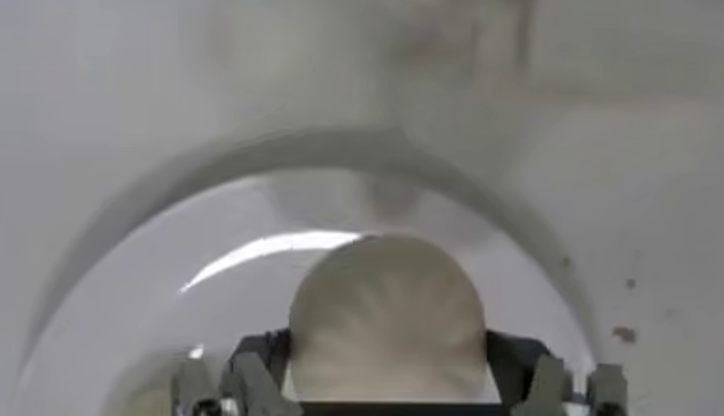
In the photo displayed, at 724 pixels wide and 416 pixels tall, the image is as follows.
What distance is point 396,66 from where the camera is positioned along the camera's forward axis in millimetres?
347

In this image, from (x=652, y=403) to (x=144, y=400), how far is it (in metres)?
0.29

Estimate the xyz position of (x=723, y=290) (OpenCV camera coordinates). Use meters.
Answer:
(0.222, 0.050, 0.375)

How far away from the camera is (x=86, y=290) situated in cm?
30.4

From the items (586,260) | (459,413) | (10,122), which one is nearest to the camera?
(459,413)

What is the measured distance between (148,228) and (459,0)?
0.701 ft

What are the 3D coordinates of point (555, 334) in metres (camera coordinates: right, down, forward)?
(0.108, 0.071, 0.341)

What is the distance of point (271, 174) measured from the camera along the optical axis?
1.023 ft

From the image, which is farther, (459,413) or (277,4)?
(277,4)

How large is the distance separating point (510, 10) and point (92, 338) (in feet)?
0.96

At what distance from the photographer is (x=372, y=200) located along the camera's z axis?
32.4 centimetres

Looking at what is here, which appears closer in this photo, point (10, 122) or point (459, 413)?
point (459, 413)

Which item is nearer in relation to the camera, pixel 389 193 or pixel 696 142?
pixel 389 193

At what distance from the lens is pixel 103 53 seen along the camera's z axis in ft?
1.07

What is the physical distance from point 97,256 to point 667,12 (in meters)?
0.36

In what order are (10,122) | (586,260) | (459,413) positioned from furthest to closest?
1. (586,260)
2. (10,122)
3. (459,413)

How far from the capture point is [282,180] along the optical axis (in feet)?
1.03

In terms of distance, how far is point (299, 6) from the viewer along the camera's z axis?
1.113 ft

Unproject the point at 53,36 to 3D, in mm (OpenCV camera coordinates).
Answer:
(-165, -92, 323)

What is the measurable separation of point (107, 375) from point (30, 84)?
0.522 ft

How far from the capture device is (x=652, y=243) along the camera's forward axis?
36.8 centimetres

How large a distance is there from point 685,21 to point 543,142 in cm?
11.8

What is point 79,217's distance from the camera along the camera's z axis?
32.7 cm
